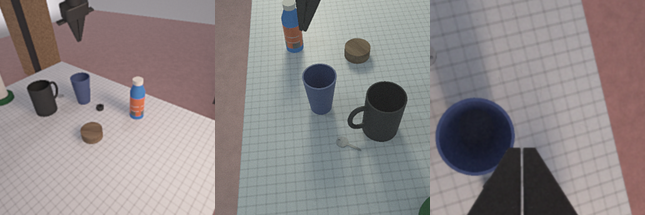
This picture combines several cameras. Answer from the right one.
* **estimated depth of the cup at x=474, y=136 (cm):** 32.8
* **distance from camera to pixel x=473, y=67 (cm):** 33.0
* **pixel x=592, y=43 camera range (cm):** 133.1
